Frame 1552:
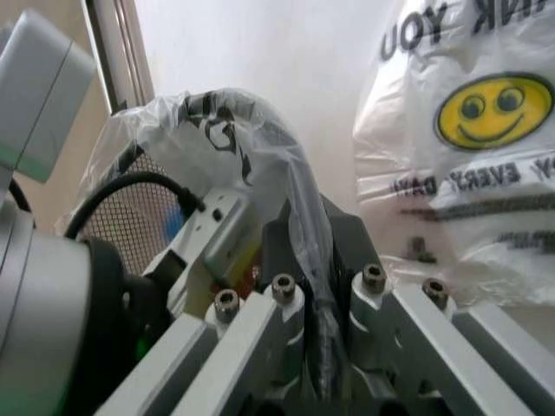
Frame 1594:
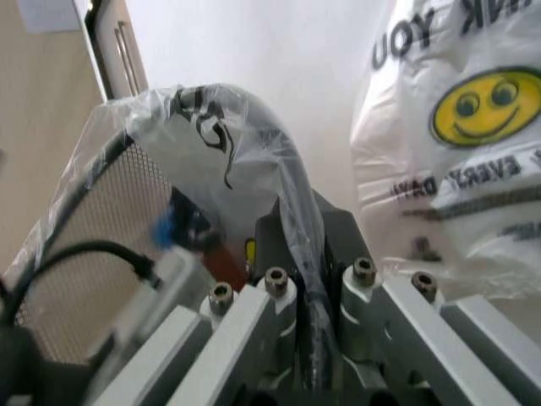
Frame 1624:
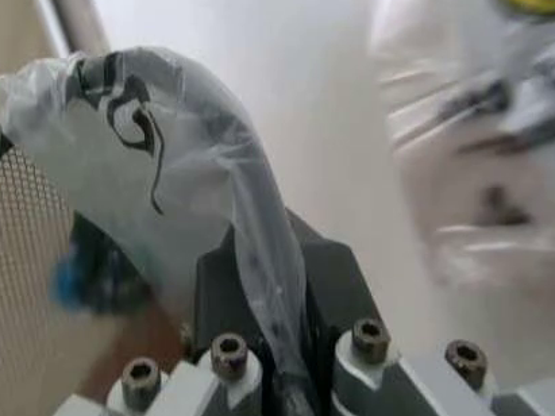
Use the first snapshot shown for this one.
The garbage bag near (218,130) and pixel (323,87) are 37.4 cm apart.
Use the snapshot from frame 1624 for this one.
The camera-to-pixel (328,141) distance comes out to 56.2 cm.
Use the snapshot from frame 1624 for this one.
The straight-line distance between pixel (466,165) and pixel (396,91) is 7.7 cm.
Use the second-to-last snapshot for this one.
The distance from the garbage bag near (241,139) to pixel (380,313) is 8.3 cm.
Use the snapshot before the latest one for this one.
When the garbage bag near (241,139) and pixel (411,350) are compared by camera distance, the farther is the garbage bag near (241,139).
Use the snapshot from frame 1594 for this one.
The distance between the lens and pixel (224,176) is 15.2 cm.
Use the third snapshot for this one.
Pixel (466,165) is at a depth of 38.1 cm.
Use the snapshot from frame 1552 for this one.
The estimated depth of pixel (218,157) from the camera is 15.6 cm.
